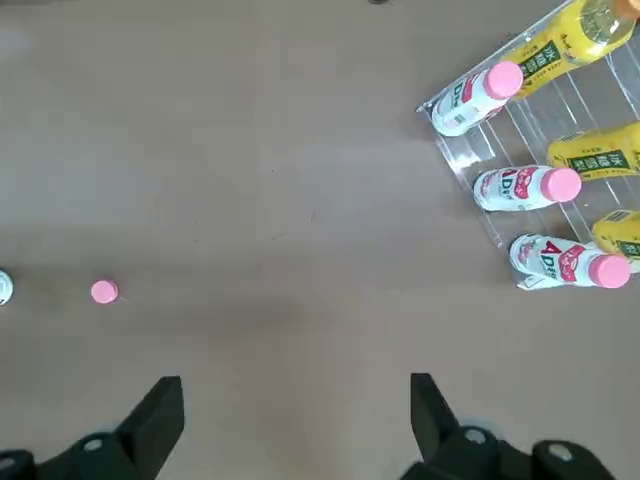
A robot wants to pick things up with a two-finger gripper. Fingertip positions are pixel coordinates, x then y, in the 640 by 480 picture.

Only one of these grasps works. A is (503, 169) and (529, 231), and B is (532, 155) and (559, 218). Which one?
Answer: B

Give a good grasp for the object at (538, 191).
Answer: [[541, 158], [543, 213]]

